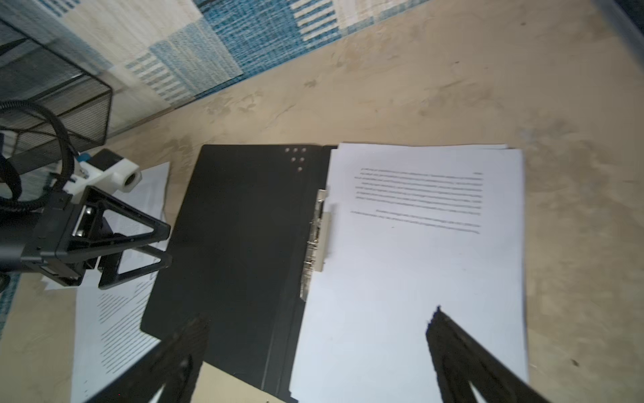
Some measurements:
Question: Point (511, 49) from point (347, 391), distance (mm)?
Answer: ~438 mm

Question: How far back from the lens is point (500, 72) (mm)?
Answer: ~290 mm

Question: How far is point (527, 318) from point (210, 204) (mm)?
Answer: ~431 mm

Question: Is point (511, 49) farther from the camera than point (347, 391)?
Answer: yes

